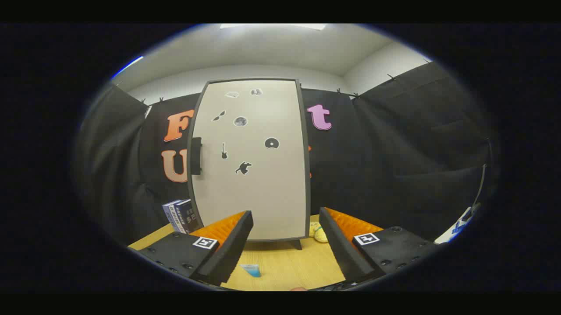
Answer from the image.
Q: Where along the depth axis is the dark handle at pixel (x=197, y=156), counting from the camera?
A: Looks like 41.9 cm.
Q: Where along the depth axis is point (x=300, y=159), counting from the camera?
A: Looks like 45.6 cm.
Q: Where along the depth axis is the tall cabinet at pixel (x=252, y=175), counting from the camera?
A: Looks like 43.8 cm.
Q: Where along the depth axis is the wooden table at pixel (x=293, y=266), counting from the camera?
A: Looks like 40.5 cm.
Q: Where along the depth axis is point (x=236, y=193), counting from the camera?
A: Looks like 43.1 cm.
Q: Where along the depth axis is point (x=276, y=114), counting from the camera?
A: Looks like 45.7 cm.
